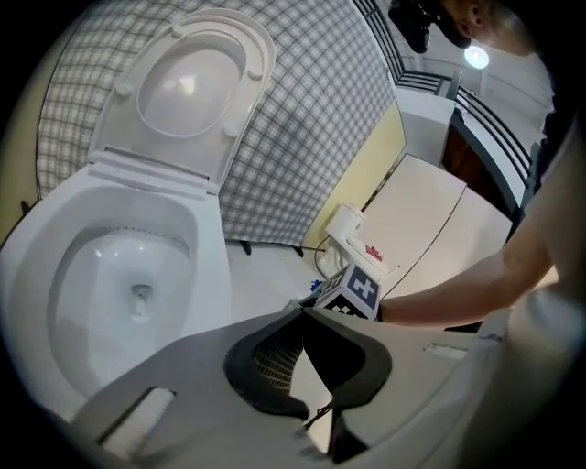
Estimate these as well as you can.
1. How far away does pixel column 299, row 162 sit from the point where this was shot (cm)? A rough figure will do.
79 cm
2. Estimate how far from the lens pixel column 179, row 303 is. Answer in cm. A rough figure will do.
25 cm
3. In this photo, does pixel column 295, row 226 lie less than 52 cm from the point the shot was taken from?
no
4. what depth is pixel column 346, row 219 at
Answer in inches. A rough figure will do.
44 in
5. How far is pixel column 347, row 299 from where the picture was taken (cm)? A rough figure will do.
16 cm
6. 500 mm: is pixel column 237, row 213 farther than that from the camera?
yes
